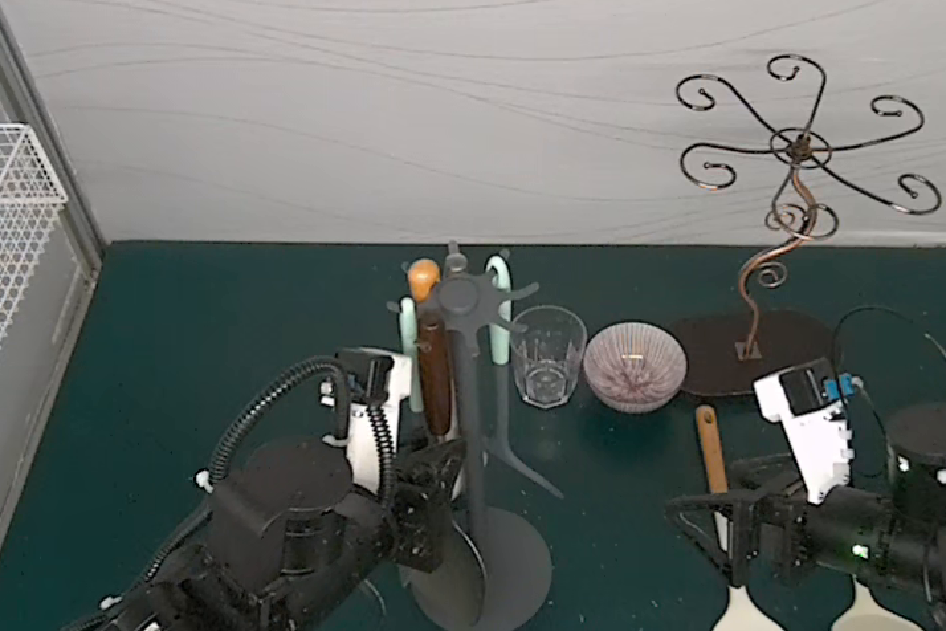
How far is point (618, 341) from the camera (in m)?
1.090
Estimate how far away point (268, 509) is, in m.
0.493
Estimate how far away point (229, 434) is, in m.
0.495
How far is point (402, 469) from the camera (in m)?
0.627
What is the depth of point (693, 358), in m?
1.051
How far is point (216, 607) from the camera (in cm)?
53.4
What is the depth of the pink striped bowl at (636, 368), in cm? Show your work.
True size ≈ 10.9 cm
Opposite edges: (601, 333), (670, 402)
Size in the image = √((670 − 601)² + (402 − 333)²) = 98 px
Focal length ≈ 970 px
Depth = focal length × true size / size in the image = 970 × 10.9 / 98 = 107.9 cm
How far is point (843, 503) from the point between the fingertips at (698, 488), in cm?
12.2
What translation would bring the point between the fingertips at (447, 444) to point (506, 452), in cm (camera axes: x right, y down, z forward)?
4.2, 2.0, 11.8
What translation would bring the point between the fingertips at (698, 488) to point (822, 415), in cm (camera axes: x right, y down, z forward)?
6.6, -6.3, -9.2
